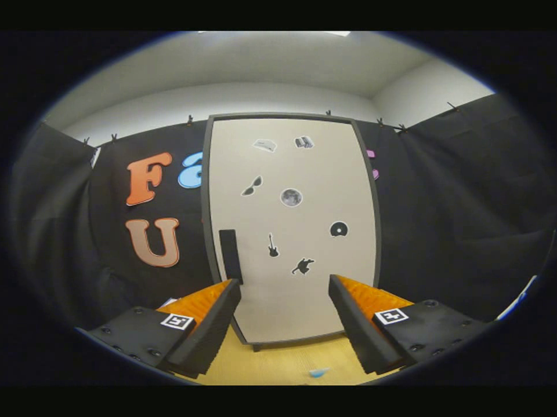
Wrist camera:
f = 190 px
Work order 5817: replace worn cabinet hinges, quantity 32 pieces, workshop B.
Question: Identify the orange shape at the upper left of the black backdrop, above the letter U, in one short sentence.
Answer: It is a cutout of the letter F.

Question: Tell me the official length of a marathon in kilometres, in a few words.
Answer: About 42.2 kilometres

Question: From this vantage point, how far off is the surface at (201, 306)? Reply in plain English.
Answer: 90 millimeters from the camera.

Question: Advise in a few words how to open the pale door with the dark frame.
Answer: Grip the dark handle and pull gently.

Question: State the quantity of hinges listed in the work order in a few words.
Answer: 32 pieces

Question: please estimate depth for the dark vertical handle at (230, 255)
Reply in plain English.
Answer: 309 millimeters or so.

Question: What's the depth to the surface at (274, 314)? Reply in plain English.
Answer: That's 318 millimeters.

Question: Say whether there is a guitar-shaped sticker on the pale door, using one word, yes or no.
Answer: Yes

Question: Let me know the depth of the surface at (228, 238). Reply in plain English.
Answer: Estimated at 313 millimeters.

